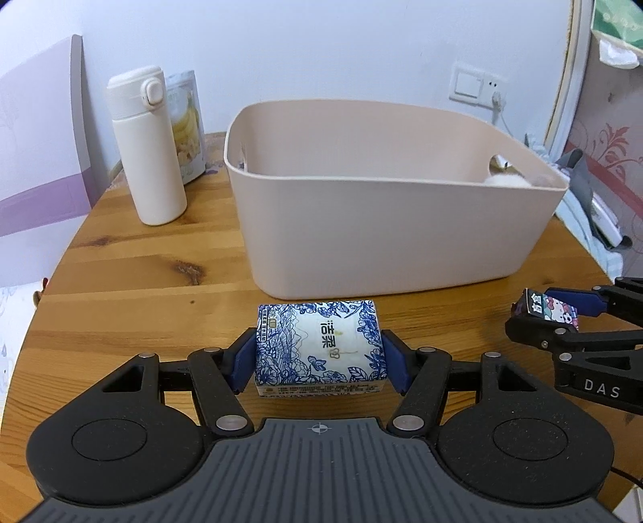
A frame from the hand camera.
(1) checking depth order, the tissue pack @ (x=320, y=347) or the beige bin @ (x=386, y=225) nearer the camera?
Solution: The tissue pack.
(2) At what distance from the camera does the snack pouch @ (x=189, y=125) appear?
Solution: About 0.358 m from the camera.
(3) The thermos @ (x=147, y=149) is how far from the camera?
Solution: Maybe 0.252 m.
(4) Report the depth value at the wooden table @ (x=141, y=290).
Solution: It's roughly 0.246 m from the lens.
(5) Which has more distance from the camera: the surface at (x=461, y=95) or the surface at (x=291, y=123)?
Solution: That's the surface at (x=461, y=95).
(6) camera distance: the surface at (x=309, y=486) less than the surface at (x=484, y=289)?
Solution: Yes.
